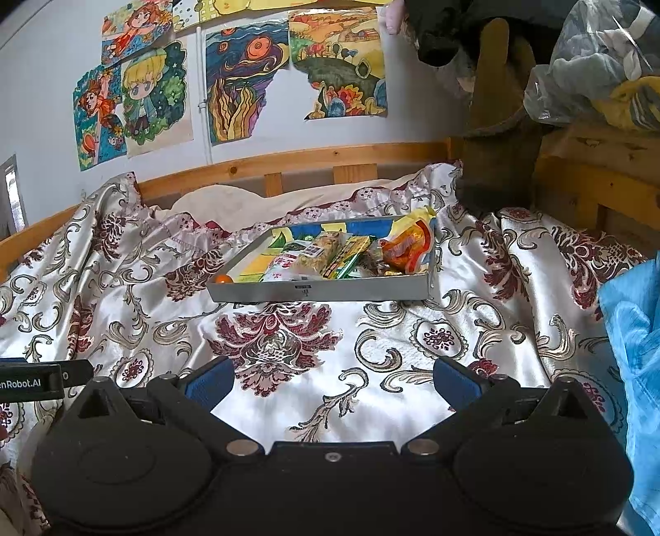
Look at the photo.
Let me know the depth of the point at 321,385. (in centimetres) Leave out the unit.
29.0
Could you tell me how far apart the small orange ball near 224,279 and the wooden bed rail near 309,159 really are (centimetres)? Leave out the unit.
45.3
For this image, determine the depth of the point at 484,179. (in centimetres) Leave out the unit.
43.3
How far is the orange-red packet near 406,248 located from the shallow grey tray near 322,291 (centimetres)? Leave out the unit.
12.7
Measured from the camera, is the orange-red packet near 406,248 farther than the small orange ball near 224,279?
No.
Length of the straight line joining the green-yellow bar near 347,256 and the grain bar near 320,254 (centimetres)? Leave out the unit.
3.9
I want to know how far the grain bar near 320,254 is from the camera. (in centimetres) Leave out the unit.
45.0
